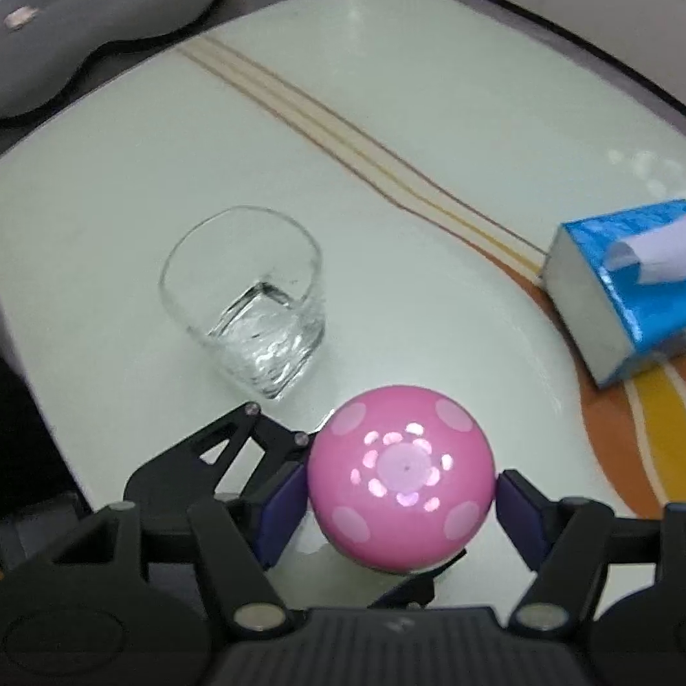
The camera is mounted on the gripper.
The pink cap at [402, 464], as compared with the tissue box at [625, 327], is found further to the left in the image.
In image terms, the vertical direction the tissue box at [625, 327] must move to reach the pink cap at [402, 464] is down.
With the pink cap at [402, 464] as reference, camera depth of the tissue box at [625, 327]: farther.
